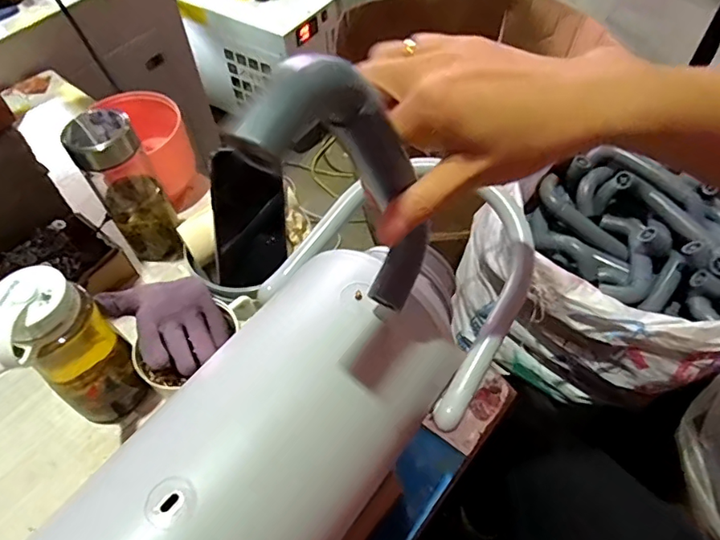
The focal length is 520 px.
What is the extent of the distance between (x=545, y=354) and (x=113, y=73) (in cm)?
110.1

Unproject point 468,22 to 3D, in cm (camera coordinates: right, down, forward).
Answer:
(28.1, -64.3, 135.4)

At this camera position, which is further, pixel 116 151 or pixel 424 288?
pixel 116 151

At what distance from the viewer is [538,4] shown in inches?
51.33

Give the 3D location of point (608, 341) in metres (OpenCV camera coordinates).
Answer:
(0.320, 0.093, 0.670)

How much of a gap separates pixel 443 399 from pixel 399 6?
3.759ft

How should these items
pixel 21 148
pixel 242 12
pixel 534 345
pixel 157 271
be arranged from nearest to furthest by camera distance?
pixel 21 148
pixel 157 271
pixel 534 345
pixel 242 12

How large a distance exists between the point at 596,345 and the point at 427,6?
3.200 ft

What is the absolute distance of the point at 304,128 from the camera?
9.00 inches

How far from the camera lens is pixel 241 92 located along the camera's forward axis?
1.786 meters

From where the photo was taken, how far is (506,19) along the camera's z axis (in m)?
1.378

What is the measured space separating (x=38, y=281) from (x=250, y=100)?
57.55 inches

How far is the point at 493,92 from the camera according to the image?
0.851 feet

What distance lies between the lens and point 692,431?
25.01 inches

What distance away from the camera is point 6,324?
1.387ft

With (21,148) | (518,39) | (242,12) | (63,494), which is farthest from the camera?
(242,12)

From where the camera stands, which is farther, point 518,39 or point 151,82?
point 518,39

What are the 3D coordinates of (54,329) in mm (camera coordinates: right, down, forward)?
(-272, 53, 463)

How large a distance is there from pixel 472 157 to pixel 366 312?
5.28 inches

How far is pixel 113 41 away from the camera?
115.4 centimetres

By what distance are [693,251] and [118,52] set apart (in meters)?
1.193

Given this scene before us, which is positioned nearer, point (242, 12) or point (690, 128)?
point (690, 128)

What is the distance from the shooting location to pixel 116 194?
2.070 ft
